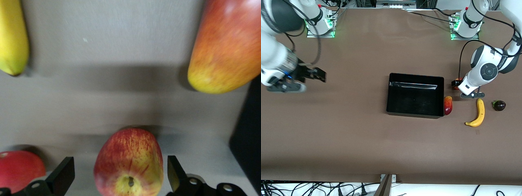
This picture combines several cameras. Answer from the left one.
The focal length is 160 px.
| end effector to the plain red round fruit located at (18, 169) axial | 0.9 centimetres |
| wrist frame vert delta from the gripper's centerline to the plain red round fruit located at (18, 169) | down: 1.6 centimetres |
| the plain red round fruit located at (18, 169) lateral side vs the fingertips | left |
